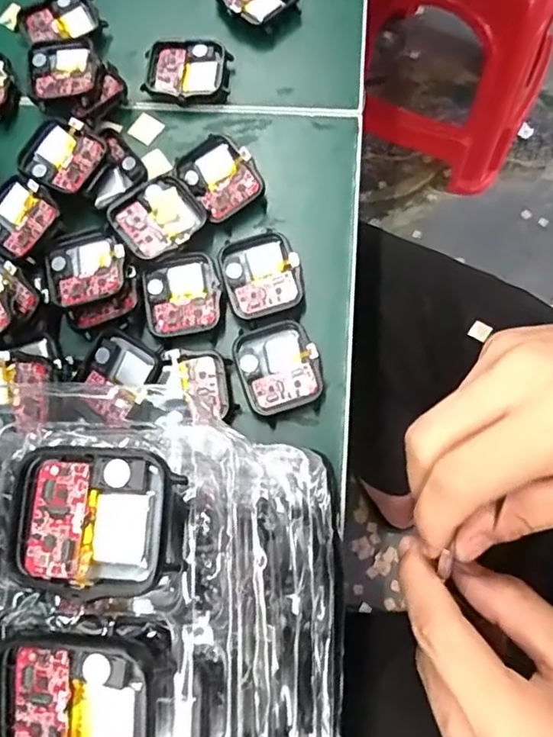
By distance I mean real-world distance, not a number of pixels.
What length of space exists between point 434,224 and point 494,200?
12.1cm

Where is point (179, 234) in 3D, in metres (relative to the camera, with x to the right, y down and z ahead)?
(-0.049, -0.067, 0.293)

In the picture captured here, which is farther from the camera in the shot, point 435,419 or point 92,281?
point 92,281

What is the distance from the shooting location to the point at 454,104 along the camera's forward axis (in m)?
1.196

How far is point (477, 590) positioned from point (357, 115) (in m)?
0.249

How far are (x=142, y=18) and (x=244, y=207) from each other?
145mm

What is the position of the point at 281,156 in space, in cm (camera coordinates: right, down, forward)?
(0.3, -11.6, 32.2)

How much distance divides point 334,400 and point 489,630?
0.119 meters

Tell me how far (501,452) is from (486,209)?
3.357 ft

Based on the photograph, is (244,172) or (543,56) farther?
(543,56)

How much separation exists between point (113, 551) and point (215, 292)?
163 mm

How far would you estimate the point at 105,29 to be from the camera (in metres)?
0.344

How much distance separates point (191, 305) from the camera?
295 millimetres

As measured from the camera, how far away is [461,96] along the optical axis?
119.8cm

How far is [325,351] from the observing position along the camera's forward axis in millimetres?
298

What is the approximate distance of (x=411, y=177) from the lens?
1141 millimetres

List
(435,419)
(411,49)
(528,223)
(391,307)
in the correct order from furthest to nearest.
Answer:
(411,49) → (528,223) → (391,307) → (435,419)

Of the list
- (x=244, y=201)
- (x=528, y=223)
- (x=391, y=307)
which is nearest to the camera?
(x=244, y=201)

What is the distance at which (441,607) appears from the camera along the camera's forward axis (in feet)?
0.740

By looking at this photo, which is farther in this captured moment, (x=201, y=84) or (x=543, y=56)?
(x=543, y=56)

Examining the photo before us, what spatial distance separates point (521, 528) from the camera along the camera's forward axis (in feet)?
0.753

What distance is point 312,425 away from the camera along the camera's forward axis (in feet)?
0.943

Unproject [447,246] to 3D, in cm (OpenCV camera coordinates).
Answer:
(32.5, -23.4, 111.9)
